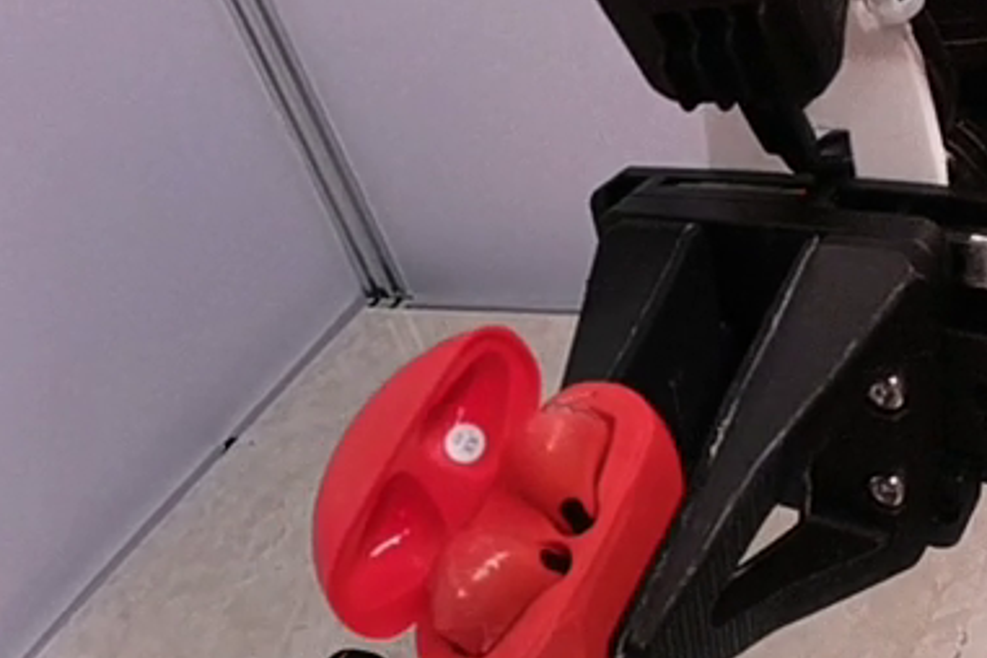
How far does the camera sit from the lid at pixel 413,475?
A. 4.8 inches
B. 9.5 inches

A. 4.8 inches

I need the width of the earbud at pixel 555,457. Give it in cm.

1.2 centimeters

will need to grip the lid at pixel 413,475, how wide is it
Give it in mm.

21 millimeters

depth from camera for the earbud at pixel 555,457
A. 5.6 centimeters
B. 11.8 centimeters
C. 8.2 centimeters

B. 11.8 centimeters

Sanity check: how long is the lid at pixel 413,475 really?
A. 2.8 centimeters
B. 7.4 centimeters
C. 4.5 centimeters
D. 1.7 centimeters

C. 4.5 centimeters

